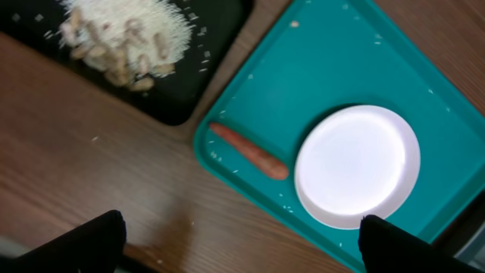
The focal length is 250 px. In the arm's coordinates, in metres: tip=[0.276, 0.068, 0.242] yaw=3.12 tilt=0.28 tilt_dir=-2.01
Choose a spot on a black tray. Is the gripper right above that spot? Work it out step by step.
Black tray: at (169, 102)
Going straight down, the gripper lands at: (222, 127)
Gap right in the image ≈ -0.069 m
Gap up in the image ≈ 0.030 m
Image right, in the arm's axes = (cos(yaw), sin(yaw)) = (cos(3.12), sin(3.12)) = (-1.000, 0.022)
Image up, in the arm's axes = (-sin(yaw), cos(yaw)) = (-0.022, -1.000)
Move = gap right × image right + gap up × image up = -0.069 × (-1.000, 0.022) + 0.030 × (-0.022, -1.000) = (0.068, -0.032) m
New position = tip + move = (0.276, 0.068) + (0.068, -0.032) = (0.344, 0.036) m
Distance to move = √(0.068² + (-0.032)²) = 0.075 m
Lined up (within 0.02 m)? 0.075 ≥ 0.02, so no
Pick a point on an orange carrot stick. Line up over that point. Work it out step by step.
Orange carrot stick: at (265, 161)
Going straight down, the gripper lands at: (222, 127)
Gap right in the image ≈ 0.055 m
Gap up in the image ≈ -0.045 m
Image right, in the arm's axes = (cos(yaw), sin(yaw)) = (cos(3.12), sin(3.12)) = (-1.000, 0.022)
Image up, in the arm's axes = (-sin(yaw), cos(yaw)) = (-0.022, -1.000)
Move = gap right × image right + gap up × image up = 0.055 × (-1.000, 0.022) + (-0.045) × (-0.022, -1.000) = (-0.054, 0.046) m
New position = tip + move = (0.276, 0.068) + (-0.054, 0.046) = (0.222, 0.114) m
Distance to move = √((-0.054)² + 0.046²) = 0.071 m
Lined up already (within 0.02 m)? 0.071 ≥ 0.02, so no
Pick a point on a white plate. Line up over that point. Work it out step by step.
White plate: at (359, 158)
Going straight down, the gripper lands at: (222, 127)
Gap right in the image ≈ 0.202 m
Gap up in the image ≈ -0.050 m
Image right, in the arm's axes = (cos(yaw), sin(yaw)) = (cos(3.12), sin(3.12)) = (-1.000, 0.022)
Image up, in the arm's axes = (-sin(yaw), cos(yaw)) = (-0.022, -1.000)
Move = gap right × image right + gap up × image up = 0.202 × (-1.000, 0.022) + (-0.050) × (-0.022, -1.000) = (-0.201, 0.054) m
New position = tip + move = (0.276, 0.068) + (-0.201, 0.054) = (0.075, 0.122) m
Distance to move = √((-0.201)² + 0.054²) = 0.208 m
Lined up already (within 0.02 m)? 0.208 ≥ 0.02, so no
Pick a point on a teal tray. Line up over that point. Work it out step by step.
Teal tray: at (327, 64)
Going straight down, the gripper lands at: (222, 127)
Gap right in the image ≈ 0.141 m
Gap up in the image ≈ 0.082 m
Image right, in the arm's axes = (cos(yaw), sin(yaw)) = (cos(3.12), sin(3.12)) = (-1.000, 0.022)
Image up, in the arm's axes = (-sin(yaw), cos(yaw)) = (-0.022, -1.000)
Move = gap right × image right + gap up × image up = 0.141 × (-1.000, 0.022) + 0.082 × (-0.022, -1.000) = (-0.143, -0.079) m
New position = tip + move = (0.276, 0.068) + (-0.143, -0.079) = (0.133, -0.011) m
Distance to move = √((-0.143)² + (-0.079)²) = 0.163 m
Lined up already (within 0.02 m)? 0.163 ≥ 0.02, so no
